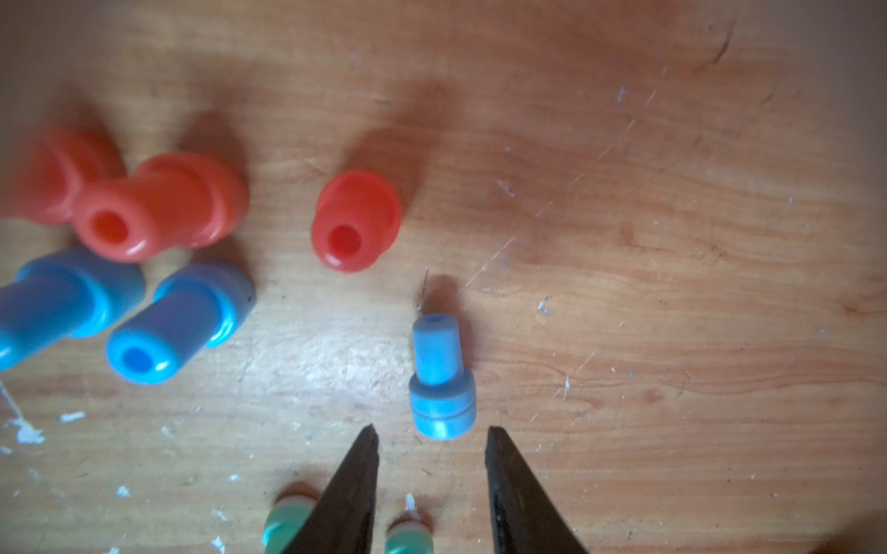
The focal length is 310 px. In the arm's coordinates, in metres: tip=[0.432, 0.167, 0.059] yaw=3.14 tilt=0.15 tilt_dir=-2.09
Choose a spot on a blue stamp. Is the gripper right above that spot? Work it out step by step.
Blue stamp: pixel (440, 378)
Where the gripper would land: (432, 398)
Gap right in the image ≈ 0.003 m
Gap up in the image ≈ 0.005 m
Image right, in the arm's axes = (cos(yaw), sin(yaw)) = (cos(3.14), sin(3.14)) = (-1.000, 0.002)
Image up, in the arm's axes = (-sin(yaw), cos(yaw)) = (-0.002, -1.000)
Move = gap right · image right + gap up · image up = 0.003 · (-1.000, 0.002) + 0.005 · (-0.002, -1.000) = (-0.003, -0.005) m
Goal = tip + move = (0.432, 0.167) + (-0.003, -0.005) = (0.429, 0.162) m
Distance to move = √((-0.003)² + (-0.005)²) = 0.006 m
Lined up (within 0.02 m)? 0.006 < 0.02, so yes
